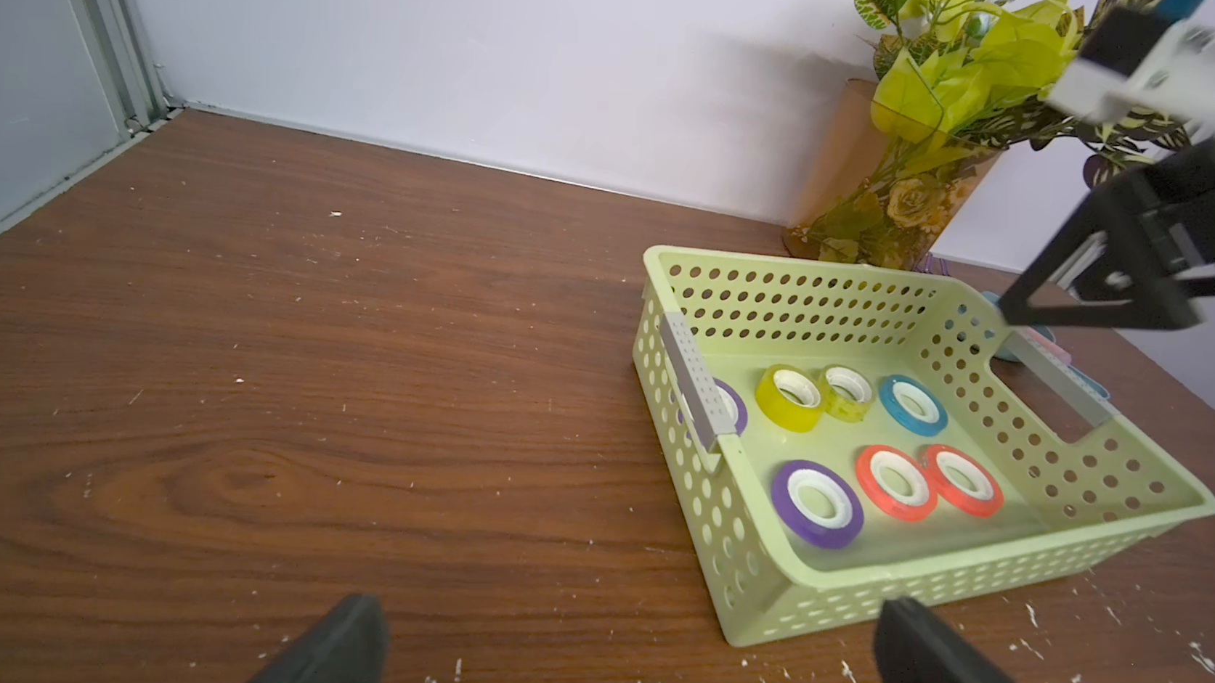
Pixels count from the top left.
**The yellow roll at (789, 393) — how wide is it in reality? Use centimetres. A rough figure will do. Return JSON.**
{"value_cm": 5}

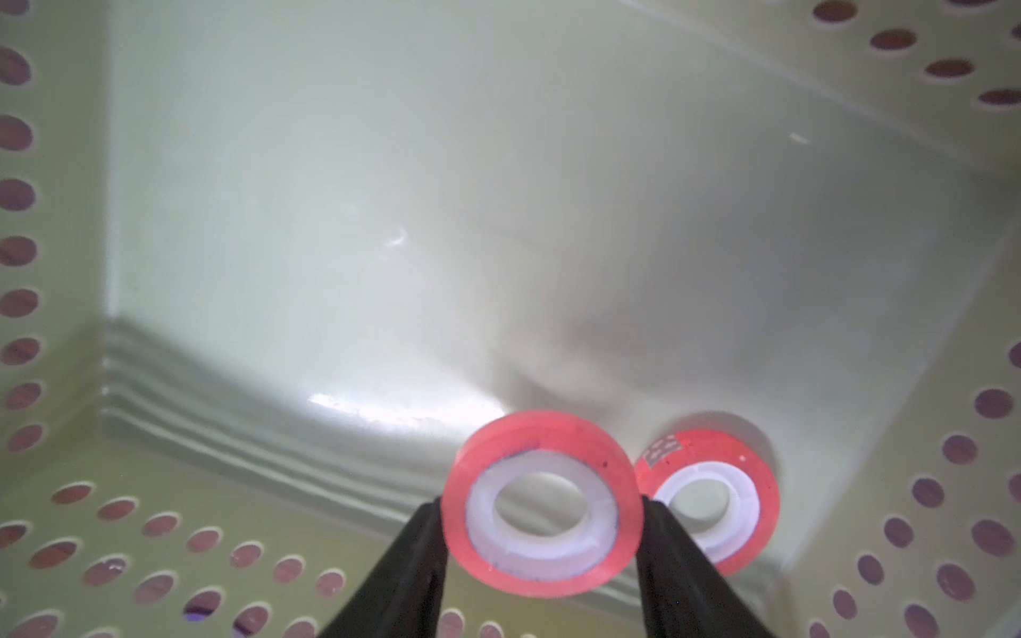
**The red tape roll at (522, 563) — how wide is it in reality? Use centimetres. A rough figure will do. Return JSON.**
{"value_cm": 5}

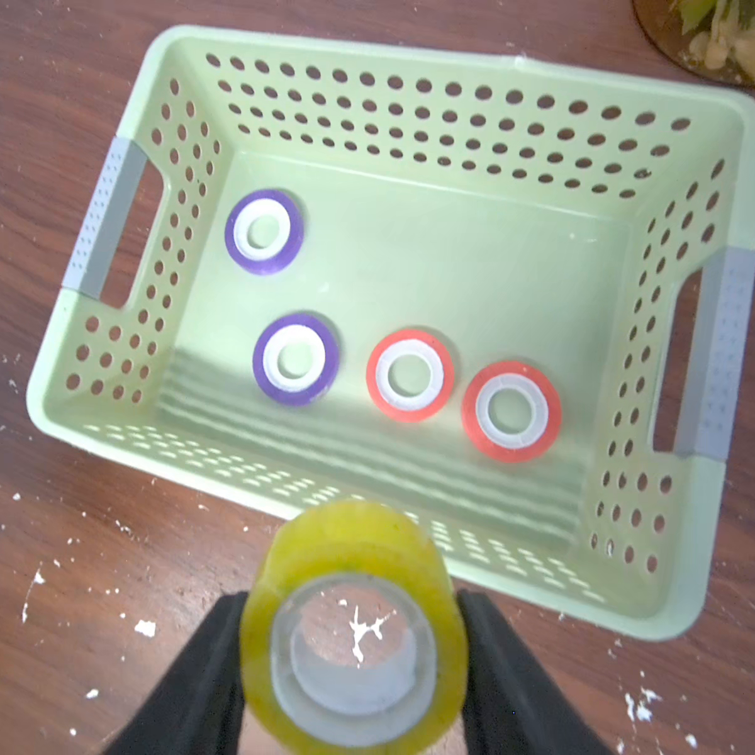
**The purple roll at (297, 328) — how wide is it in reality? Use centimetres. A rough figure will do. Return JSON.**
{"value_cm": 6}

